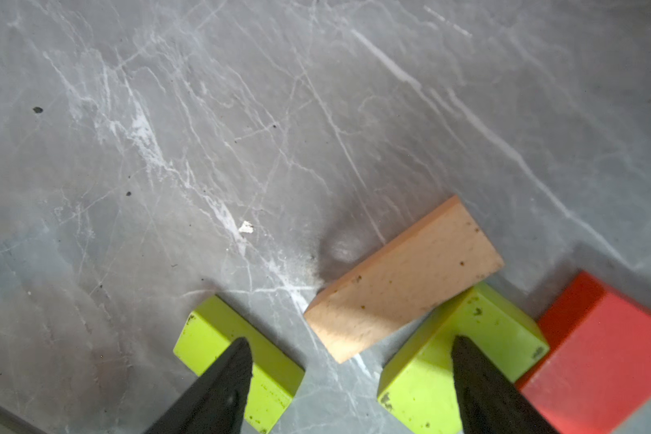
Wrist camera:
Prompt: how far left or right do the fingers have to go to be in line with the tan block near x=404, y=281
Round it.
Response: Right 2 cm.

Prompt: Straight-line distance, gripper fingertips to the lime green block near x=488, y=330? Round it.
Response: ~5 cm.

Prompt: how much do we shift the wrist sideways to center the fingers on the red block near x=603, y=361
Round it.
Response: Right 8 cm.

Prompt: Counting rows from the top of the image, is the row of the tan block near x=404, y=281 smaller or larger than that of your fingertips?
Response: Smaller.

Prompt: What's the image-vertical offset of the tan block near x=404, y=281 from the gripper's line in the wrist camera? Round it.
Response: Up 2 cm.

